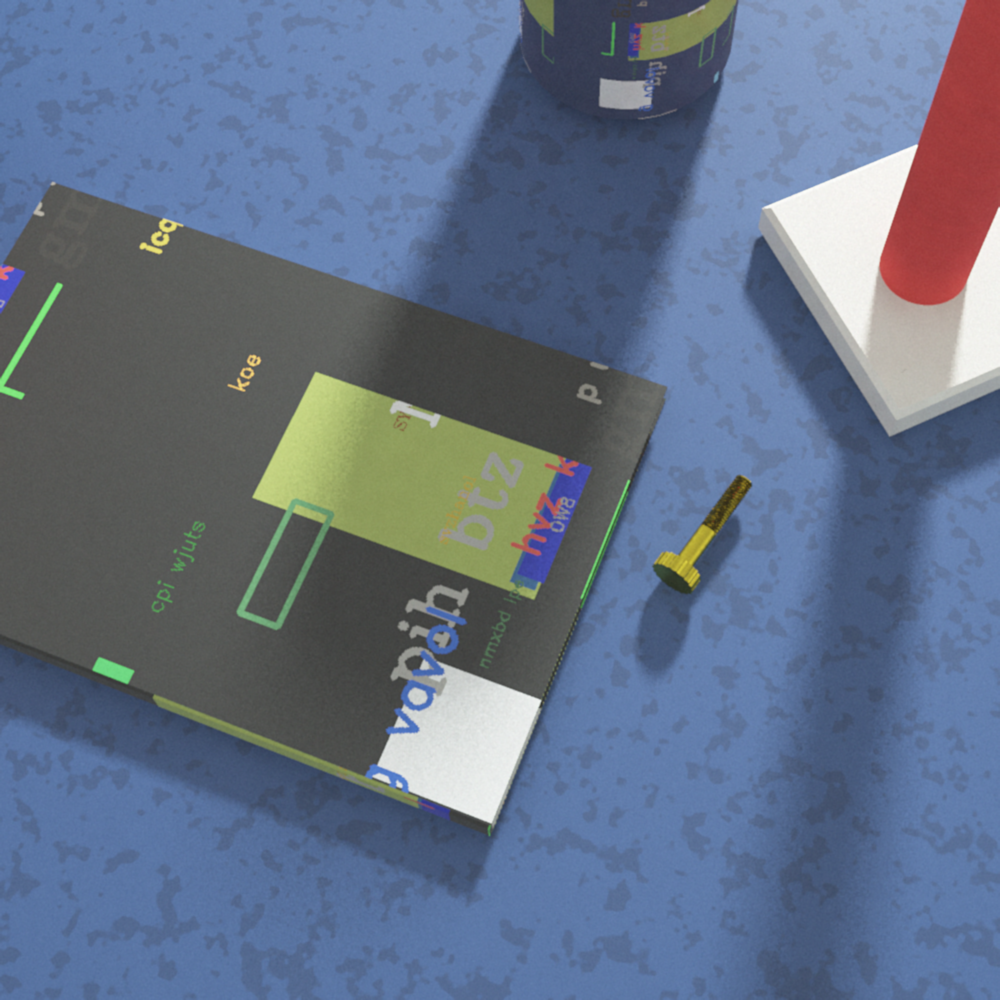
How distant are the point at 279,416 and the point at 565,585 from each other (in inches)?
4.16

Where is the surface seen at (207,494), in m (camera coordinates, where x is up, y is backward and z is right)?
(0.002, -0.503, -0.090)

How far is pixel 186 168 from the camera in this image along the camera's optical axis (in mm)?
565

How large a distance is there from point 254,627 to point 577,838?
113 millimetres

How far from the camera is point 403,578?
1.608 feet

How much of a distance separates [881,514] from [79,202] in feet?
0.93

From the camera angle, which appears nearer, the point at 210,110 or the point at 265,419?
the point at 265,419

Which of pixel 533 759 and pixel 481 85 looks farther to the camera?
pixel 481 85

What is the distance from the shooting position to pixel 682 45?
0.53 meters

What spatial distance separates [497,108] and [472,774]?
240 mm

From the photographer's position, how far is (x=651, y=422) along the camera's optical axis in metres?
0.51

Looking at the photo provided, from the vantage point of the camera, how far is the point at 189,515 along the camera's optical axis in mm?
501

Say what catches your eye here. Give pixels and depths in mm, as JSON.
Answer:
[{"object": "bolt", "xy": [684, 562], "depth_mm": 484}]

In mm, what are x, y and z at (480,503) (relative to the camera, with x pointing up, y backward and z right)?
(-1, -500, -6)

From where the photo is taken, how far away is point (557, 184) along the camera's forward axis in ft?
1.83

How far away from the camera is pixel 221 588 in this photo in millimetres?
490

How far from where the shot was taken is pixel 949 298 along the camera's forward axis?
1.695ft

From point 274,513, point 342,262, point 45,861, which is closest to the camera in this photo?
point 45,861
